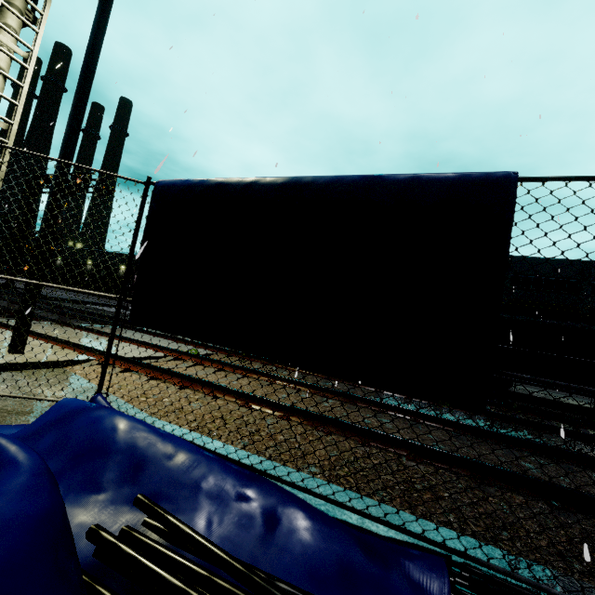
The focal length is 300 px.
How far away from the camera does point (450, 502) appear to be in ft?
10.2

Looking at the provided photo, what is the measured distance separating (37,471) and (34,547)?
510 mm

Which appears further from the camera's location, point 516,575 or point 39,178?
point 39,178

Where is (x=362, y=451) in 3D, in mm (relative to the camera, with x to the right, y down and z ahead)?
(841, 2002, 3871)

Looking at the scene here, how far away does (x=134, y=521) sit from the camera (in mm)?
2080

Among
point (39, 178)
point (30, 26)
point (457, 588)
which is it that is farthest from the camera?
point (39, 178)

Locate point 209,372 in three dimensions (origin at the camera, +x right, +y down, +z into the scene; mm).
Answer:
(-2131, 1815, 7215)

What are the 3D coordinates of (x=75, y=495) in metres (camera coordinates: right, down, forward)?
(-1.64, 1.46, 2.21)

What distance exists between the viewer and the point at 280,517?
2.21 metres

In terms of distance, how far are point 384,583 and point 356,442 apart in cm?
227

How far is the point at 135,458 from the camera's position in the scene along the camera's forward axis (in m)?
2.47

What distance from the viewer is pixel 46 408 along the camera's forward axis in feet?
12.6

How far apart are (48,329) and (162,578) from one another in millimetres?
9840

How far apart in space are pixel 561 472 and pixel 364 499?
3.60 m

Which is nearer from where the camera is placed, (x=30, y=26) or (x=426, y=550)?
(x=426, y=550)

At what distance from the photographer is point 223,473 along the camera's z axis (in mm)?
2457

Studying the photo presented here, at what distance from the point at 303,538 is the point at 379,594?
1.80 ft

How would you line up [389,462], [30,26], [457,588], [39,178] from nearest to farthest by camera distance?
[457,588], [389,462], [30,26], [39,178]

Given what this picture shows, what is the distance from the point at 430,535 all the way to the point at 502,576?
0.54 metres

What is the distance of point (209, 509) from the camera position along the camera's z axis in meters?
2.21

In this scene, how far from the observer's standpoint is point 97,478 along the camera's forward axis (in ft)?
7.64

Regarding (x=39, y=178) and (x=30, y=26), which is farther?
(x=39, y=178)

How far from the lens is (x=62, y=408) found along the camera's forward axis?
3.03 meters
